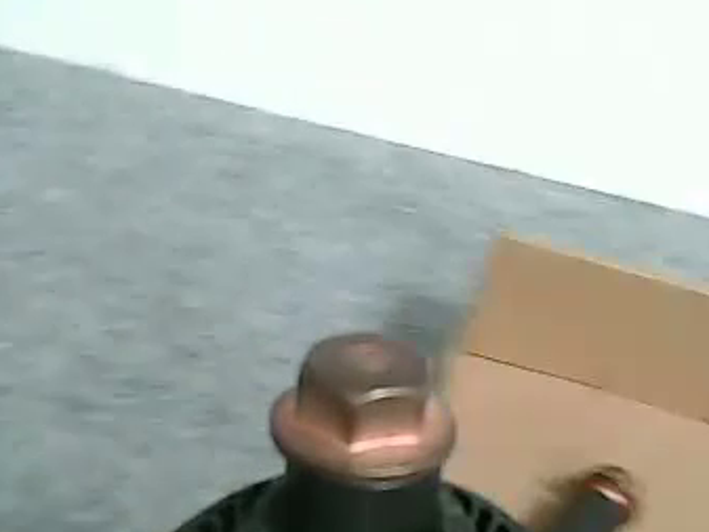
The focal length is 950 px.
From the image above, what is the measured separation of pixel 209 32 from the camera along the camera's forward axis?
453 mm

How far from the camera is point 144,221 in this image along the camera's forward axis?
0.370 m

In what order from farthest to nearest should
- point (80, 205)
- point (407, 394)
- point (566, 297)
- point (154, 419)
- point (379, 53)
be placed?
1. point (379, 53)
2. point (80, 205)
3. point (566, 297)
4. point (154, 419)
5. point (407, 394)

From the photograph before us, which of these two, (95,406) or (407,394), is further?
(95,406)

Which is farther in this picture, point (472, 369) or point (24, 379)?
point (472, 369)

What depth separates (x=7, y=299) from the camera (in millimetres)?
319

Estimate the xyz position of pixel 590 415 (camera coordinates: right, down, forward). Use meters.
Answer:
(0.079, 0.050, 0.312)

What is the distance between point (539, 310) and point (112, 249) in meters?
0.156

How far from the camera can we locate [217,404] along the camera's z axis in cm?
29.1

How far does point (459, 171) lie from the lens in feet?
1.462

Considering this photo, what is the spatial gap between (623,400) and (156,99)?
26.0 centimetres

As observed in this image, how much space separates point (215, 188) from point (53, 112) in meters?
0.087

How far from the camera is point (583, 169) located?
450 mm

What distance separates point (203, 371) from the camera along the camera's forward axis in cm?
30.4

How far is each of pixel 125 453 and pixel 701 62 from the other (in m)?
0.297

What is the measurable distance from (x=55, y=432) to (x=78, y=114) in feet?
0.653

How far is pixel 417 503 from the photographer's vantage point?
110 mm

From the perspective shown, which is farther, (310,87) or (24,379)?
(310,87)

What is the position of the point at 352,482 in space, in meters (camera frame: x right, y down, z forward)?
(0.000, 0.025, 0.106)

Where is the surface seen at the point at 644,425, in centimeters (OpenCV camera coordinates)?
(9.8, 5.4, 31.2)

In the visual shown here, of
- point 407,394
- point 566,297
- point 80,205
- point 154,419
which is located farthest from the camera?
point 80,205

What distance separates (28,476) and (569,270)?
172 mm

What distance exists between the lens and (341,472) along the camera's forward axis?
10.6 cm
